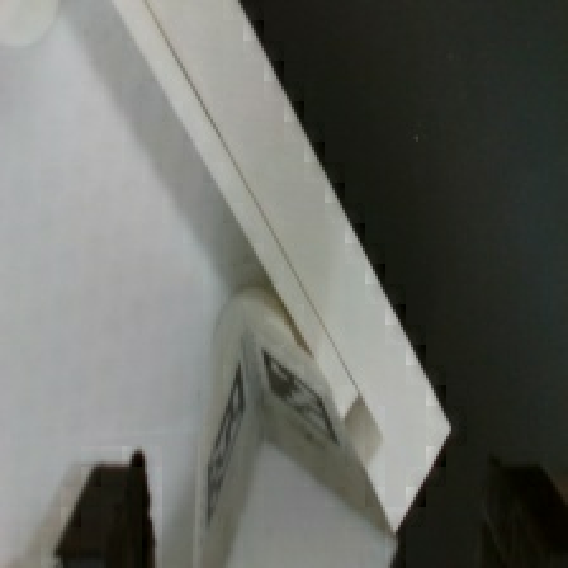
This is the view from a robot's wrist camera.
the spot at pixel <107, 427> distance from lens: 15.8cm
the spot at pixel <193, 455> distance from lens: 16.5cm
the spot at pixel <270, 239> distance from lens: 13.4cm
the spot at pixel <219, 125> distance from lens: 12.7cm
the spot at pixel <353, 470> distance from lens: 9.4cm
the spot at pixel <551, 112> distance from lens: 18.1cm
